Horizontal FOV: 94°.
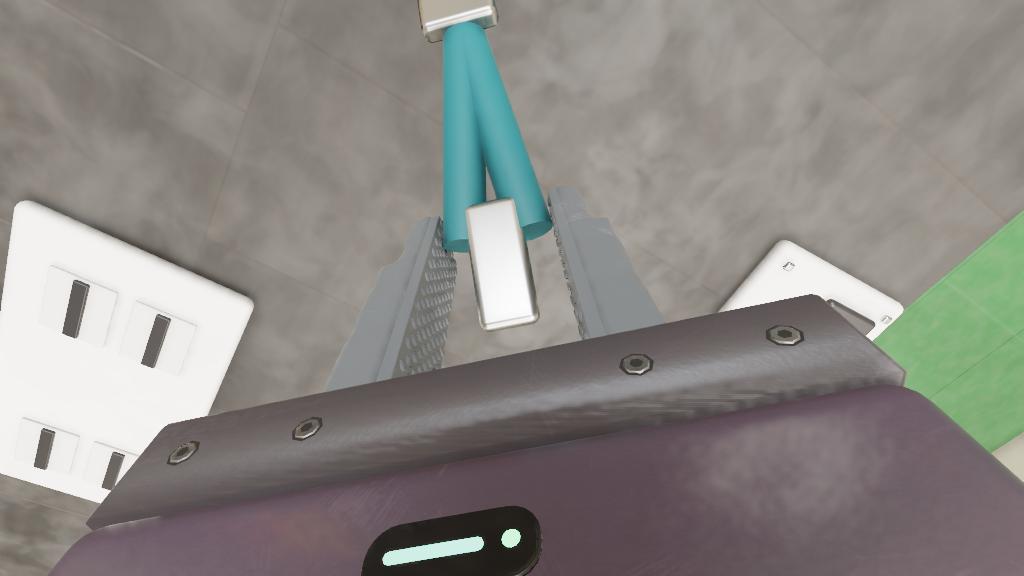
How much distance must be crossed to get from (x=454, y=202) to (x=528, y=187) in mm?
26

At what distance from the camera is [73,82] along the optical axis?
295 millimetres

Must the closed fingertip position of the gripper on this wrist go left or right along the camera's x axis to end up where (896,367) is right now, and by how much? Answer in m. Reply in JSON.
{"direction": "right", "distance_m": 0.051}

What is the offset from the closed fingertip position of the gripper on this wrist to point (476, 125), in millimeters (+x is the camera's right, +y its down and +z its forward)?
(-8, -37, -10)

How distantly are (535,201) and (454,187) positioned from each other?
0.095ft

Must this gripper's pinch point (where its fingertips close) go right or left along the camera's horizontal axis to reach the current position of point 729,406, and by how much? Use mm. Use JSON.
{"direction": "right", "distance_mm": 31}

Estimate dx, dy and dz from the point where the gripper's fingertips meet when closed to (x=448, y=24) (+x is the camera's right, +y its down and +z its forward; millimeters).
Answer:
(-20, -78, -3)

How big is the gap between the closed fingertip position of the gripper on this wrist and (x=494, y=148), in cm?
3.2

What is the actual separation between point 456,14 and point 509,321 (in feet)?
0.389

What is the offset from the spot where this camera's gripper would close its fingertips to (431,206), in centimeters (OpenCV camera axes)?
(-5.3, -3.6, 15.5)

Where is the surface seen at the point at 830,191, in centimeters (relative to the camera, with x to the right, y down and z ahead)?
(22.7, -6.9, 34.1)

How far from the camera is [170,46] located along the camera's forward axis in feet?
0.939

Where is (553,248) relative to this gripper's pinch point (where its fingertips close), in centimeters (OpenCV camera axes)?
(3.5, -0.8, 17.3)

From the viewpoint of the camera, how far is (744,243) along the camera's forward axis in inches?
14.15

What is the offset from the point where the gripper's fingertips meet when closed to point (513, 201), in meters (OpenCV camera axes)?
(0.005, -0.008, -0.022)

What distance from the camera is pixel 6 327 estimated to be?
0.364 meters

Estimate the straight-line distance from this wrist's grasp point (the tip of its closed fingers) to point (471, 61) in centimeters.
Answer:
6.3

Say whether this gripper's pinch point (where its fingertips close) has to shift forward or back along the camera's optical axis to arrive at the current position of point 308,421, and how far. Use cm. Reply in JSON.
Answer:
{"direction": "back", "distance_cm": 11.0}

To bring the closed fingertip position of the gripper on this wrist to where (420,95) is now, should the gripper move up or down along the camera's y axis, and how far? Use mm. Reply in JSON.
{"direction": "up", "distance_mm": 100}

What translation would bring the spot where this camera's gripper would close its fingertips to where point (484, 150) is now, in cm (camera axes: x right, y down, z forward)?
(-0.5, -2.8, -1.2)
